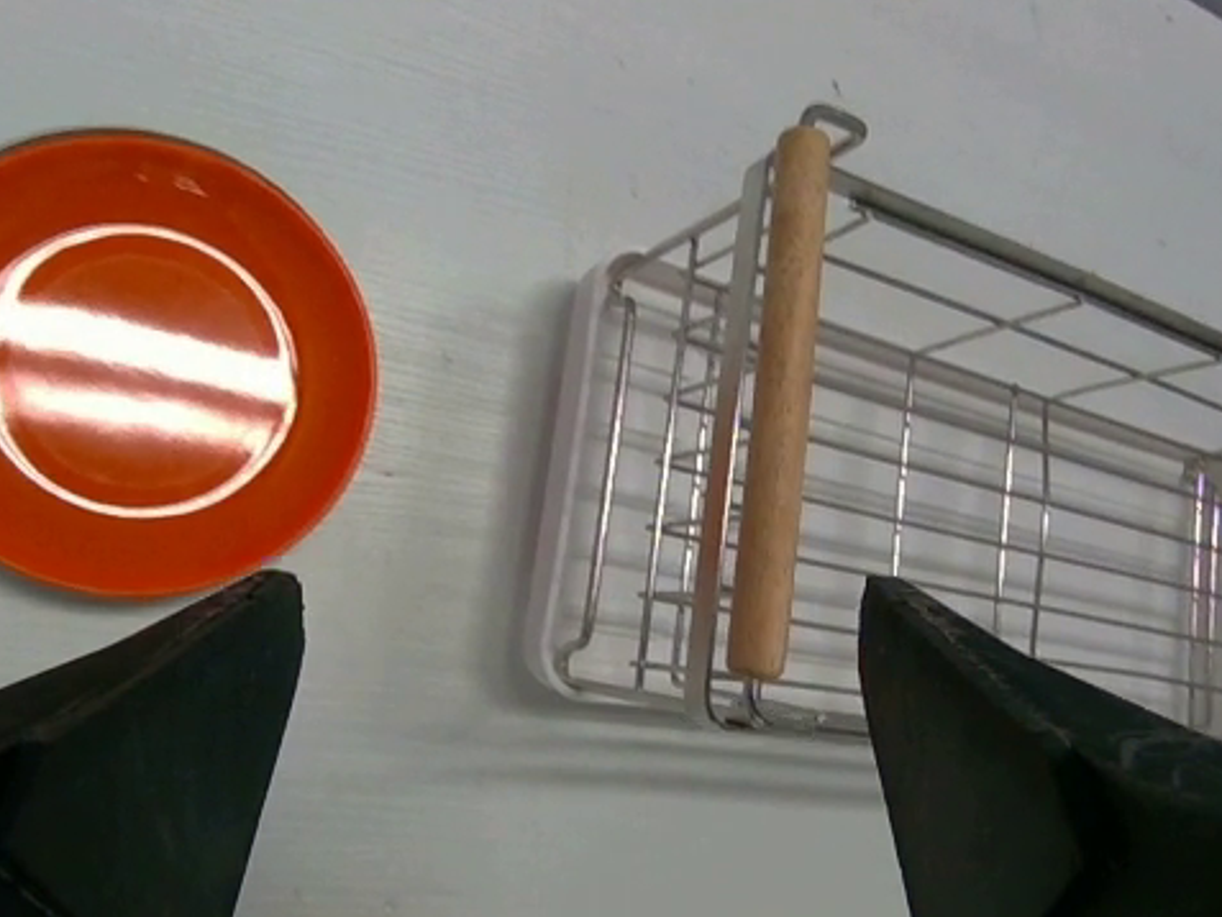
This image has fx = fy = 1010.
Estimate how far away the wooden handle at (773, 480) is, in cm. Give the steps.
Actual size ≈ 14.4 cm
Opposite edges: (755, 676), (808, 128)
Size in the image = √((808 − 755)² + (676 − 128)²) = 551 px
Distance = focal length × actual size / size in the image = 1010 × 14.4 / 551 = 26.4 cm
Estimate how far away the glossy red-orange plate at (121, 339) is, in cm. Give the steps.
Actual size ≈ 15.0 cm
Opposite edges: (67, 584), (177, 142)
Size in the image = √((177 − 67)² + (584 − 142)²) = 455 px
Distance = focal length × actual size / size in the image = 1010 × 15.0 / 455 = 33.3 cm
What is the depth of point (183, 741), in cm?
11.0
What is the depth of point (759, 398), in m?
0.258
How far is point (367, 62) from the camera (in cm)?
39.8
